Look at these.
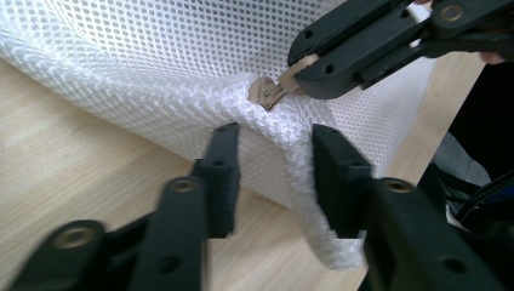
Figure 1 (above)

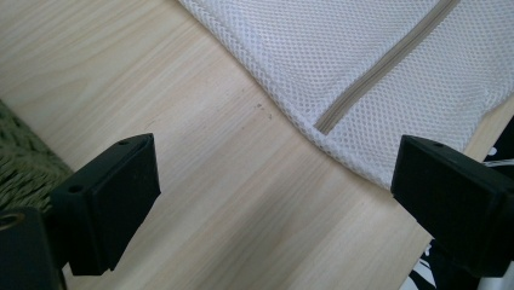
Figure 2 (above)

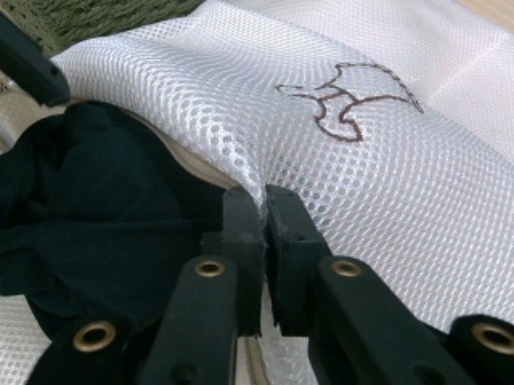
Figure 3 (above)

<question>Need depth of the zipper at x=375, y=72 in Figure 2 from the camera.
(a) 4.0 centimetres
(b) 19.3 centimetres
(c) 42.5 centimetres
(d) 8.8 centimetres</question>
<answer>b</answer>
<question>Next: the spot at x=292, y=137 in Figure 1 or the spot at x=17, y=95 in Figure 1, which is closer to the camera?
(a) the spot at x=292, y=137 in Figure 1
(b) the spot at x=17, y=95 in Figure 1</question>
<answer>a</answer>
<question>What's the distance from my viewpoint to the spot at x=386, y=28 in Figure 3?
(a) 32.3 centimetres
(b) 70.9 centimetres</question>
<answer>a</answer>
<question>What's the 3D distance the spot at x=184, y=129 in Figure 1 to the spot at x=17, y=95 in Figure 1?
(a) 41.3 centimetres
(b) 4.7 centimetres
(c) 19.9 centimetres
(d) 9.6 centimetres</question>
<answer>d</answer>
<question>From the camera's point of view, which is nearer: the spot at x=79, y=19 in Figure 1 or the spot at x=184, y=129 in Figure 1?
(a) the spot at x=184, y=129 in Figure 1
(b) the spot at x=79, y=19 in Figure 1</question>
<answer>a</answer>
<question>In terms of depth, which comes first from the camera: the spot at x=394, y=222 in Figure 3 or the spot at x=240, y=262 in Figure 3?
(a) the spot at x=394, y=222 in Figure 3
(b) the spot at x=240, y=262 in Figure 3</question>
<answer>b</answer>
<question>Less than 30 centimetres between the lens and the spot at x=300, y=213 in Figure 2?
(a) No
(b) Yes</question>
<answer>b</answer>
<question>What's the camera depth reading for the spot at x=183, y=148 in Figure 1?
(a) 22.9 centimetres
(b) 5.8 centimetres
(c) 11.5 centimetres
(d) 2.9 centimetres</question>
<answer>c</answer>
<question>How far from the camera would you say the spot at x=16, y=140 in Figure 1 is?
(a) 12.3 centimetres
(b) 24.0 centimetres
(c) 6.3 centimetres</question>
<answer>a</answer>
